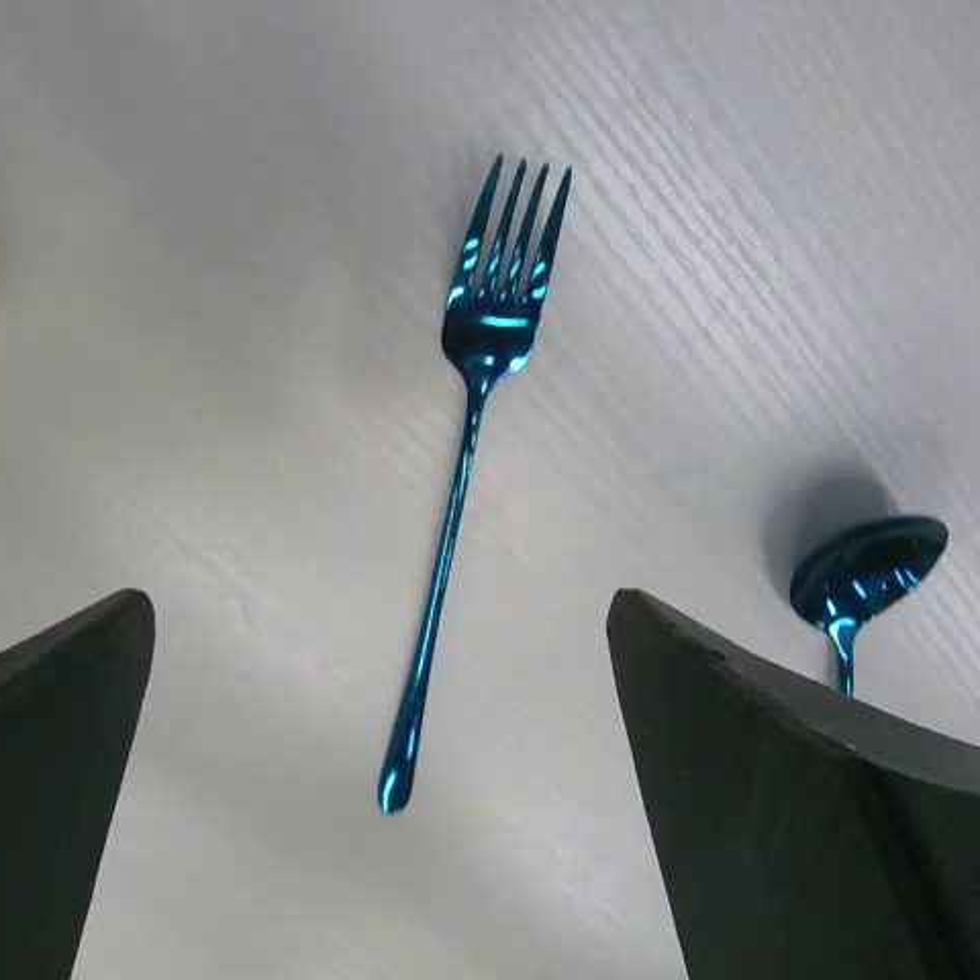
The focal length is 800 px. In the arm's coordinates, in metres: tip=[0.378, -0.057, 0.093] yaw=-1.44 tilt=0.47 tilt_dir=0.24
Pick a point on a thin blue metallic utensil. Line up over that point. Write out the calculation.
Thin blue metallic utensil: at (868, 566)
Spot straight below the gripper: (396, 456)
Error right in the picture: about 0.126 m
Error up in the picture: about -0.021 m
Picture right, in the arm's axes = (cos(yaw), sin(yaw)) = (cos(-1.44), sin(-1.44)) = (0.130, -0.991)
Picture up, in the arm's axes = (-sin(yaw), cos(yaw)) = (0.991, 0.130)
Move = error right * picture right + error up * picture up = 0.126 * (0.130, -0.991) + (-0.021) * (0.991, 0.130) = (-0.004, -0.128) m
Goal = tip + move = (0.378, -0.057) + (-0.004, -0.128) = (0.374, -0.185) m
Length of the move = sqrt((-0.004)^2 + (-0.128)^2) = 0.128 m
Lined up to begin with (within 0.02 m)? 0.128 >= 0.02, so no
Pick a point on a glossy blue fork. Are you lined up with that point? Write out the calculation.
Glossy blue fork: at (495, 301)
Spot straight below the gripper: (396, 456)
Error right in the picture: about 0.024 m
Error up in the picture: about 0.043 m
Picture right, in the arm's axes = (cos(yaw), sin(yaw)) = (cos(-1.44), sin(-1.44)) = (0.130, -0.991)
Picture up, in the arm's axes = (-sin(yaw), cos(yaw)) = (0.991, 0.130)
Move = error right * picture right + error up * picture up = 0.024 * (0.130, -0.991) + 0.043 * (0.991, 0.130) = (0.046, -0.018) m
Goal = tip + move = (0.378, -0.057) + (0.046, -0.018) = (0.424, -0.075) m
Length of the move = sqrt(0.046^2 + (-0.018)^2) = 0.049 m
Lined up (within 0.02 m)? 0.049 >= 0.02, so no
